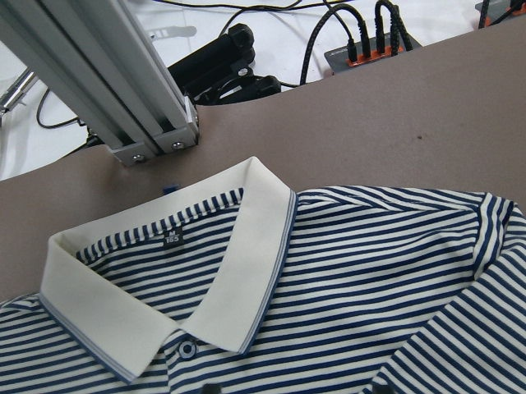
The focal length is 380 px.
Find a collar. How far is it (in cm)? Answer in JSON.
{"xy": [123, 332], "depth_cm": 24.0}
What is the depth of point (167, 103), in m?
0.257
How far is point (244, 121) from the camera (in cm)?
30.1
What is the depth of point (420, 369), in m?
0.200
